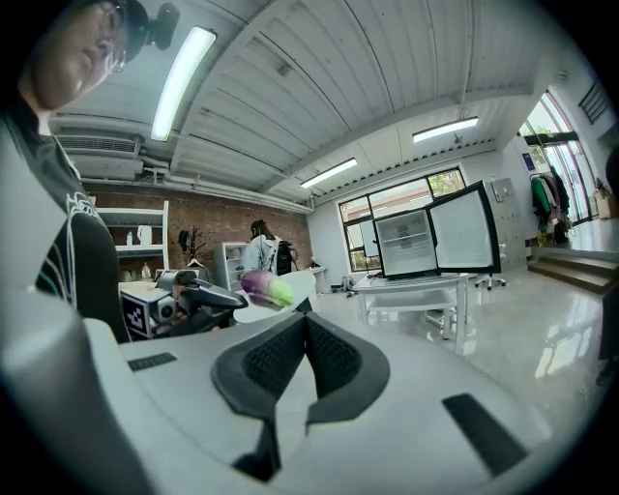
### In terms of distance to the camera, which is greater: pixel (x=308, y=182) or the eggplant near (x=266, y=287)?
pixel (x=308, y=182)

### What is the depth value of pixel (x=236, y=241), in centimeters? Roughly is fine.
275cm

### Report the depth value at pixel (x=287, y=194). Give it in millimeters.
3942mm

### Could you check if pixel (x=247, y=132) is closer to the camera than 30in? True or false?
false

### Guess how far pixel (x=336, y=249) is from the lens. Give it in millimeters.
4263mm

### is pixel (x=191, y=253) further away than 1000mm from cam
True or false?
true

